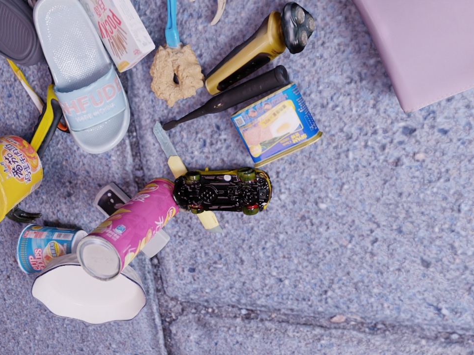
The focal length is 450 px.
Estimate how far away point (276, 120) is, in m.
0.599
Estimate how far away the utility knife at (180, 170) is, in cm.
73.3
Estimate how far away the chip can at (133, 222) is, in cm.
68.2
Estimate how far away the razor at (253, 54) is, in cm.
60.5
